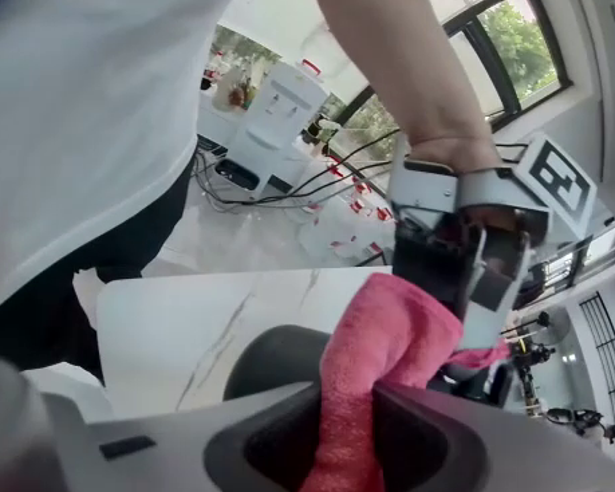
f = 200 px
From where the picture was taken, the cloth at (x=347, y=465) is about 6.0 cm away.
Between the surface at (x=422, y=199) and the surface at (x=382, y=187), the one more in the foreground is the surface at (x=422, y=199).
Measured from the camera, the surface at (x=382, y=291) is 10.4 cm away.
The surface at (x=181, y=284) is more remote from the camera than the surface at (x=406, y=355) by 14.1 cm.
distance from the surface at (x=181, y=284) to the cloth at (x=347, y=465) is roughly 24.6 cm
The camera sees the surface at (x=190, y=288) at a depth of 23.4 cm.
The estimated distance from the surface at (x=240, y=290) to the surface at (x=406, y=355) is 23.2 cm.
